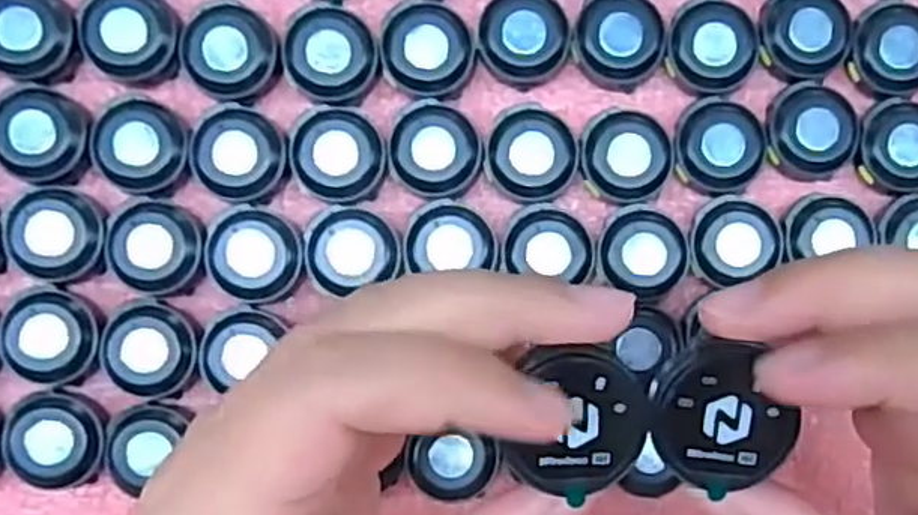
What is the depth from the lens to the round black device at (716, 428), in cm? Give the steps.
Opposite edges: (686, 350), (770, 477)
Real span parallel to the image plane ≈ 3.0 cm
Span in the image = √((770 − 686)² + (477 − 350)²) = 152 px
Focal length ≈ 930 px
Depth = focal length × real span ÷ span in the image = 930 × 3.0 ÷ 152 = 18.4 cm
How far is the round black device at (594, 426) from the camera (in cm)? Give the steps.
Opposite edges: (575, 345), (575, 507)
Real span parallel to the image plane ≈ 3.1 cm
Span in the image = 507 − 345 = 162 px
Depth = focal length × real span ÷ span in the image = 930 × 3.1 ÷ 162 = 17.8 cm
